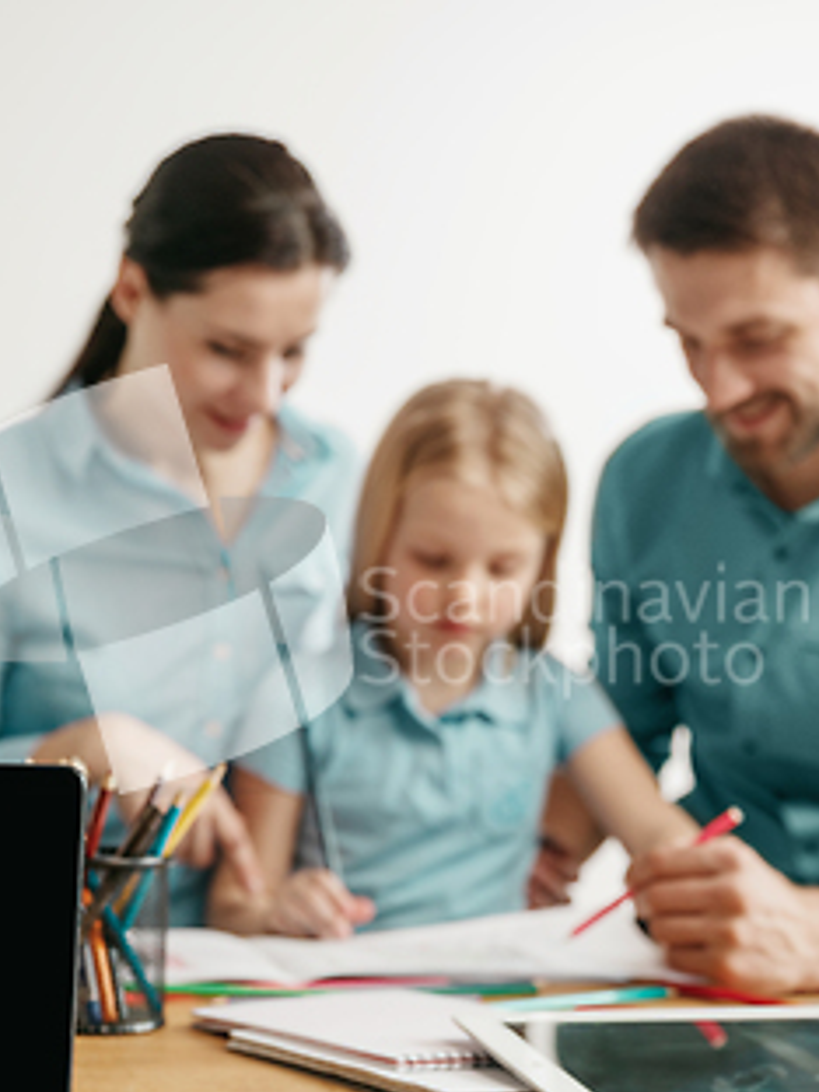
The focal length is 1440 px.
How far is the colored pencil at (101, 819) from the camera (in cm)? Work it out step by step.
Edge pixels: (113, 773), (87, 857)
Actual size parallel to the image plane ≈ 4.7 cm
Size in pixels = √((113 − 87)² + (857 − 773)²) = 88 px
Distance from the camera = focal length × actual size ÷ size in pixels = 1440 × 4.7 ÷ 88 = 76.9 cm
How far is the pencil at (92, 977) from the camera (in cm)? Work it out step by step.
Edge pixels: (83, 938), (94, 1023)
Actual size parallel to the image plane ≈ 4.6 cm
Size in pixels = √((94 − 83)² + (1023 − 938)²) = 86 px
Distance from the camera = focal length × actual size ÷ size in pixels = 1440 × 4.6 ÷ 86 = 77.0 cm
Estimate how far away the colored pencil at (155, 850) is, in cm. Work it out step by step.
Edge pixels: (184, 796), (117, 924)
Actual size parallel to the image plane ≈ 7.6 cm
Size in pixels = √((184 − 117)² + (924 − 796)²) = 144 px
Distance from the camera = focal length × actual size ÷ size in pixels = 1440 × 7.6 ÷ 144 = 76.0 cm
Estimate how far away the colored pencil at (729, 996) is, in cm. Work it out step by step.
Edge pixels: (675, 990), (784, 1000)
Actual size parallel to the image plane ≈ 6.9 cm
Size in pixels = √((784 − 675)² + (1000 − 990)²) = 109 px
Distance from the camera = focal length × actual size ÷ size in pixels = 1440 × 6.9 ÷ 109 = 91.2 cm
